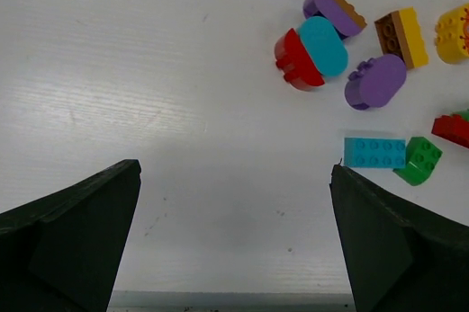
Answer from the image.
Would it be a mistake to describe the cyan rectangular studded brick at (362, 151) as being to the left of the red studded plastic brick at (450, 128) in this photo?
A) no B) yes
A
If I crop a thin strip at a time from the right side, which of the red studded plastic brick at (450, 128) or the cyan rectangular studded brick at (362, 151) stays in the picture longer?
A) the cyan rectangular studded brick B) the red studded plastic brick
A
